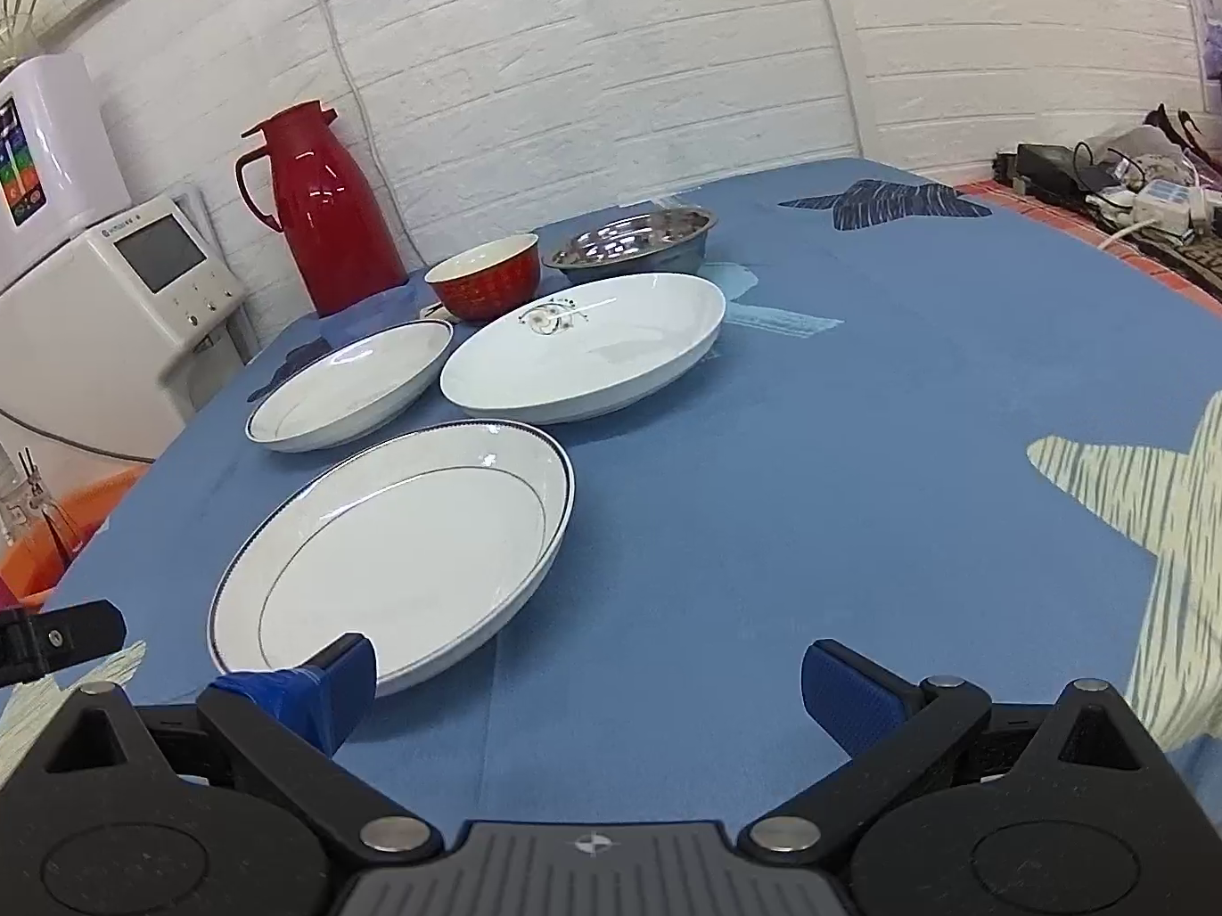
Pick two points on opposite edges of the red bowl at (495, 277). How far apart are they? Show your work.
True size: about 9.2 cm
Opposite edges: (440, 300), (539, 260)
Size in the image = sqrt((539 - 440)^2 + (300 - 260)^2) = 107 px
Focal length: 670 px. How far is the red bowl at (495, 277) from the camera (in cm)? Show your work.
Distance from the camera = focal length * true size / size in the image = 670 * 9.2 / 107 = 57.6 cm
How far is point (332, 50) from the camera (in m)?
0.736
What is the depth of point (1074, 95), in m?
0.759
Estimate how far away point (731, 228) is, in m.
0.627
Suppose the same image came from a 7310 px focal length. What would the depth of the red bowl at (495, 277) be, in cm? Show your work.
Distance from the camera = focal length * true size / size in the image = 7310 * 9.2 / 107 = 628.5 cm
